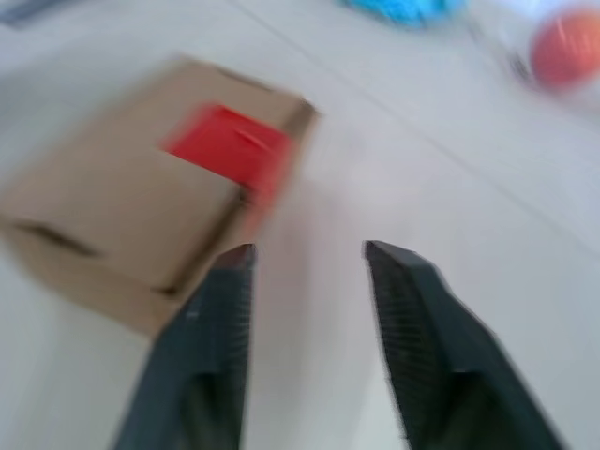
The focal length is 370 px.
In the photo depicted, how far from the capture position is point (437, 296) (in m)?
0.068

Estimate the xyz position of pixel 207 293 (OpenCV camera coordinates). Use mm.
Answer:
(-17, 13, 70)

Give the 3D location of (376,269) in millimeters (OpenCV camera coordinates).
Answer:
(21, 12, 97)

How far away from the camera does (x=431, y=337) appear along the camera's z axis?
6.2 cm

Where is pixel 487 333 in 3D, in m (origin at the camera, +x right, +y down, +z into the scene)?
(0.033, 0.019, 0.063)

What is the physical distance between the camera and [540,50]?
40.4cm

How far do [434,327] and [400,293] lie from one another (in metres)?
0.015

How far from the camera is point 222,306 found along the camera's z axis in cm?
6.7

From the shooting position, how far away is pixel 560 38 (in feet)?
1.266

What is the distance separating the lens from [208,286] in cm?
7.2

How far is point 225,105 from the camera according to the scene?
202 millimetres

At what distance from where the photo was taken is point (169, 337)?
6.3cm

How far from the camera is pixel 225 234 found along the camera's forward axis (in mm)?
146
